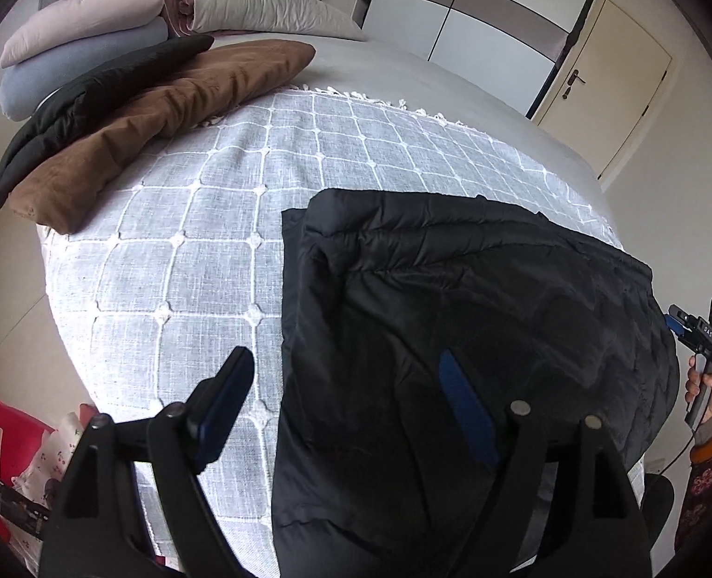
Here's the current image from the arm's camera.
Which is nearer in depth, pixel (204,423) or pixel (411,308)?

pixel (204,423)

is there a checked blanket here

yes

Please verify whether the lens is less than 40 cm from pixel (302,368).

yes

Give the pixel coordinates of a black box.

not in view

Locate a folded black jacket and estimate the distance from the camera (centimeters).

(450,309), 22.8 cm

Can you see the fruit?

no

